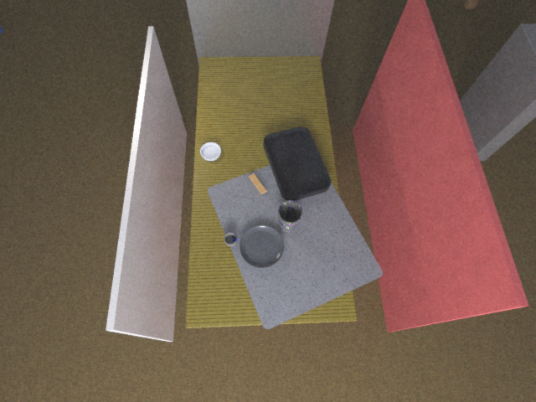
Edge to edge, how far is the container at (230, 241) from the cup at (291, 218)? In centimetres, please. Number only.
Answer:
15.3
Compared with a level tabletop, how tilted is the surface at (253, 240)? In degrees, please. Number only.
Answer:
0
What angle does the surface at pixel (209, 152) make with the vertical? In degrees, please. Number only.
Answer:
89
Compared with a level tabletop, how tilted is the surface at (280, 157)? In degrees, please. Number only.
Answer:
0
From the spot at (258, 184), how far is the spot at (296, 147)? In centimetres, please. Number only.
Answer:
22.4
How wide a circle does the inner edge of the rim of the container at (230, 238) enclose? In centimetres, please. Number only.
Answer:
4.0
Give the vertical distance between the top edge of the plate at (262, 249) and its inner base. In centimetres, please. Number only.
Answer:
1.1
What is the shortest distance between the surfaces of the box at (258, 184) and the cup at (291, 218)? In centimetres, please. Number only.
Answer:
11.8
